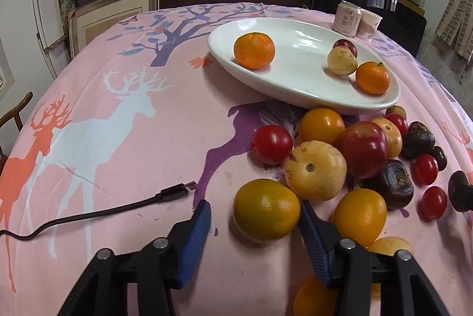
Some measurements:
[INFO] the white oval plate at (289, 97) camera depth: 6.2 in
[INFO] the white oval plate at (289, 97) ↔ the paper cup at (369, 23) distance: 18.2 in
[INFO] greater camera distance (the paper cup at (369, 23), the yellow-green orange at (266, 215)): the paper cup
[INFO] the drink can at (348, 20) z distance from camera: 14.7 in
[INFO] true width of the yellow-green orange at (266, 215): 1.4 in
